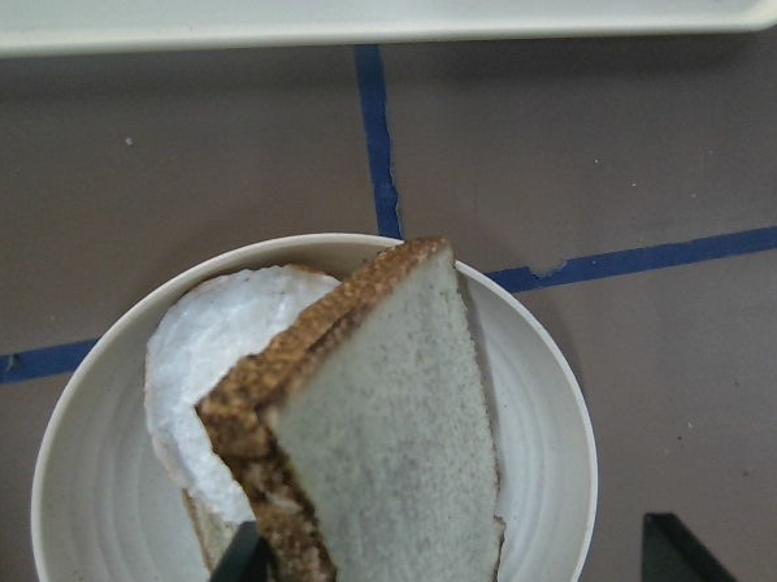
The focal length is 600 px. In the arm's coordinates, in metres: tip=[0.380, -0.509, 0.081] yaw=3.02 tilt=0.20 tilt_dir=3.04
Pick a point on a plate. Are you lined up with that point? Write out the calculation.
Plate: pixel (545, 416)
Spot straight below the gripper: (435, 501)
Gap right in the image ≈ 0.055 m
Gap up in the image ≈ 0.010 m
Image right, in the arm's axes = (cos(yaw), sin(yaw)) = (cos(3.02), sin(3.02)) = (-0.993, 0.121)
Image up, in the arm's axes = (-sin(yaw), cos(yaw)) = (-0.121, -0.993)
Move = gap right × image right + gap up × image up = 0.055 × (-0.993, 0.121) + 0.010 × (-0.121, -0.993) = (-0.056, -0.003) m
New position = tip + move = (0.380, -0.509) + (-0.056, -0.003) = (0.324, -0.512) m
Length of the move = √((-0.056)² + (-0.003)²) = 0.056 m
Lined up (within 0.02 m)? 0.056 ≥ 0.02, so no
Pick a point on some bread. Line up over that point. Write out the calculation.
Bread: pixel (380, 455)
Spot straight below the gripper: (435, 501)
Gap right in the image ≈ -0.020 m
Gap up in the image ≈ 0.024 m
Image right, in the arm's axes = (cos(yaw), sin(yaw)) = (cos(3.02), sin(3.02)) = (-0.993, 0.121)
Image up, in the arm's axes = (-sin(yaw), cos(yaw)) = (-0.121, -0.993)
Move = gap right × image right + gap up × image up = -0.020 × (-0.993, 0.121) + 0.024 × (-0.121, -0.993) = (0.017, -0.026) m
New position = tip + move = (0.380, -0.509) + (0.017, -0.026) = (0.397, -0.535) m
Length of the move = √(0.017² + (-0.026)²) = 0.031 m
Lined up before the move (within 0.02 m)? 0.031 ≥ 0.02, so no
